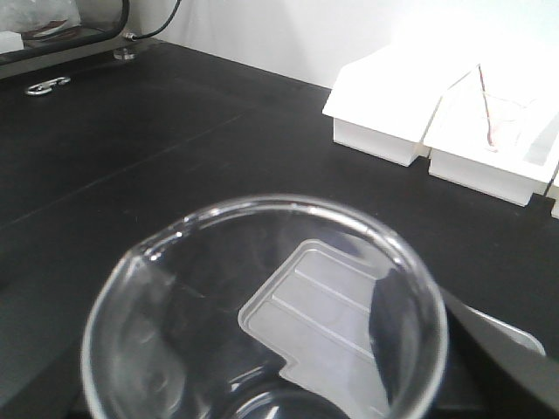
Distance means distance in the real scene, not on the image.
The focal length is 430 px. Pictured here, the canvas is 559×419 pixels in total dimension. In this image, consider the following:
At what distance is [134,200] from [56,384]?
493mm

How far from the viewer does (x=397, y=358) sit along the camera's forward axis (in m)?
0.098

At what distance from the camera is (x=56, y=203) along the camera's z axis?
1.760 feet

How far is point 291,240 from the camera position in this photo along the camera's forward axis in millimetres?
116

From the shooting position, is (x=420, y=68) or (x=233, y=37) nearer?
(x=420, y=68)

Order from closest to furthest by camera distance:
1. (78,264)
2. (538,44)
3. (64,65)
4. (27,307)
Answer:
(27,307)
(78,264)
(538,44)
(64,65)

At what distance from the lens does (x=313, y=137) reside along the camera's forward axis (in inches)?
28.04

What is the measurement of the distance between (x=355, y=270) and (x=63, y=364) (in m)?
0.069

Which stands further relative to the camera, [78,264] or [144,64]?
[144,64]

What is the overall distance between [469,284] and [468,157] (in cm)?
18.7

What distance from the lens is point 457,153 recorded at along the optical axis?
1.857 feet

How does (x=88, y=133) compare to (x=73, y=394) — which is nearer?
(x=73, y=394)

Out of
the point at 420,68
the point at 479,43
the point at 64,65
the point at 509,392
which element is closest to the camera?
the point at 509,392

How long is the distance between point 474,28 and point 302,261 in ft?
2.361

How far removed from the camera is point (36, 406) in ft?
0.230

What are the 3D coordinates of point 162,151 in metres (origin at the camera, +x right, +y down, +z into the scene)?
(-0.175, -0.069, 0.654)

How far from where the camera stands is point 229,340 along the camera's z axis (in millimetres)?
119

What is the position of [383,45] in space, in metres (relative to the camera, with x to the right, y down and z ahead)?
(0.195, -0.280, 0.802)

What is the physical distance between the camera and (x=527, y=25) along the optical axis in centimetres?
65.5

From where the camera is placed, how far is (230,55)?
1.033 m

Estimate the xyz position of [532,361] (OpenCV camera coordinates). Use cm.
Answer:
(4.4, 2.8, 7.5)

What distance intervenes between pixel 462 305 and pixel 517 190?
0.532 meters

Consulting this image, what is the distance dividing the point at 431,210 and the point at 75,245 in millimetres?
426
